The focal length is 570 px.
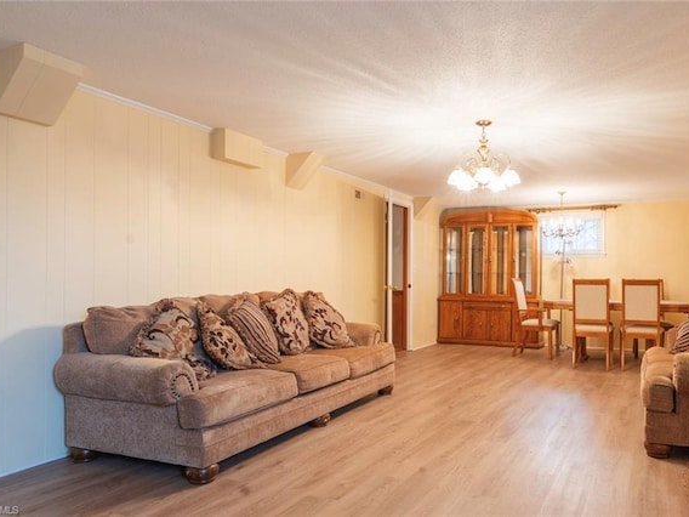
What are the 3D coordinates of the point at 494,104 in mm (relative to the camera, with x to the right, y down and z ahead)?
(958, -981, 3601)

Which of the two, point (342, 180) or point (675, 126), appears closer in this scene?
point (675, 126)

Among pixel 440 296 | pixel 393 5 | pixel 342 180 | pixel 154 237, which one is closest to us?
pixel 393 5

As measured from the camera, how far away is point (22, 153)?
3097 mm

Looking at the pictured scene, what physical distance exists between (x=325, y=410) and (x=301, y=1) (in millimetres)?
2632

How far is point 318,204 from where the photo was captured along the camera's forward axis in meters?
5.69

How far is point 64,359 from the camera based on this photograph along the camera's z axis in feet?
10.4

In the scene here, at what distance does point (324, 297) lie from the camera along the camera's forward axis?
5.18 meters

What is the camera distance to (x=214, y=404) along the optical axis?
9.33 feet

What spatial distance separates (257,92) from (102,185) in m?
1.11

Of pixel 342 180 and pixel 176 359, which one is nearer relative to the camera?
pixel 176 359

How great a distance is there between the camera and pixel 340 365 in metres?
4.04

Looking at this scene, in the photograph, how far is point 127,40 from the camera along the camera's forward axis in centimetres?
272

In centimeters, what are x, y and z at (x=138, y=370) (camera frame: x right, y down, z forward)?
(-105, 57, 290)

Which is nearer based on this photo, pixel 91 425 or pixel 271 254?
pixel 91 425

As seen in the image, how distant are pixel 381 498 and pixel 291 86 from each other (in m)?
2.29

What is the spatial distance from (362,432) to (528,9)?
106 inches

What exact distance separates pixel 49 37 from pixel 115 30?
36cm

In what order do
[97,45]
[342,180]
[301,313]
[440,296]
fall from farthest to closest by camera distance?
[440,296]
[342,180]
[301,313]
[97,45]

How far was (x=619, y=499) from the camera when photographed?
8.63 ft

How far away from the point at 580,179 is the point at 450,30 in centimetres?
433

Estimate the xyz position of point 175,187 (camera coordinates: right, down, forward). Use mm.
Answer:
(-1200, -504, 4044)

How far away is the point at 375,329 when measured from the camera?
4933 millimetres
